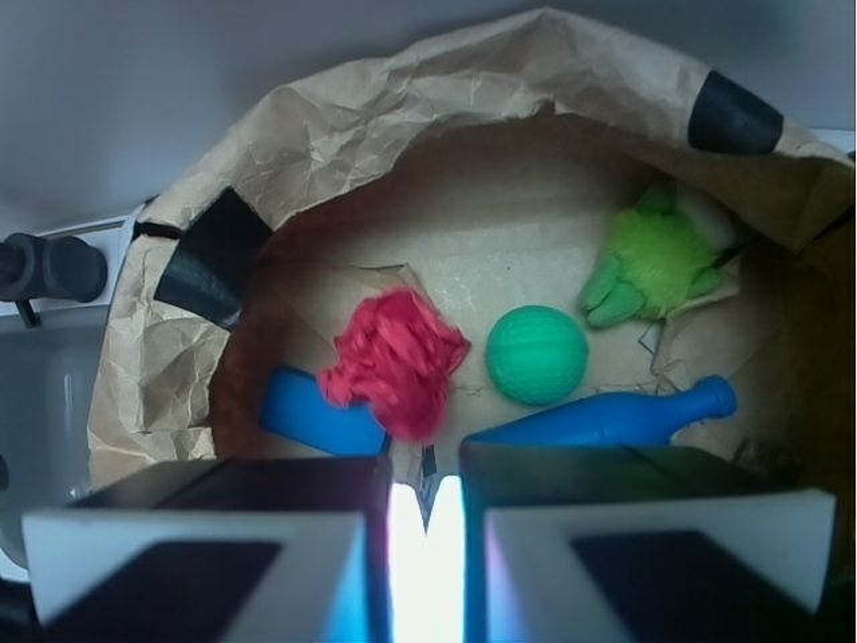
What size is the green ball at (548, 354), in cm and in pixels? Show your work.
Physical size: about 3.8 cm
Endpoints: (486, 354), (587, 354)
Size in the image = 587 - 486 = 101 px
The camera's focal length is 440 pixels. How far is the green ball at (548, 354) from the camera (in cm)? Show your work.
Depth = focal length * physical size / size in the image = 440 * 3.8 / 101 = 16.6 cm
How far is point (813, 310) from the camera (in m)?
0.160
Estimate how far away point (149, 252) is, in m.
0.117
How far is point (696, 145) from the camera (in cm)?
9.6
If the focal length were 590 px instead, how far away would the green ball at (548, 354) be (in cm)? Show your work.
Depth = focal length * physical size / size in the image = 590 * 3.8 / 101 = 22.2 cm
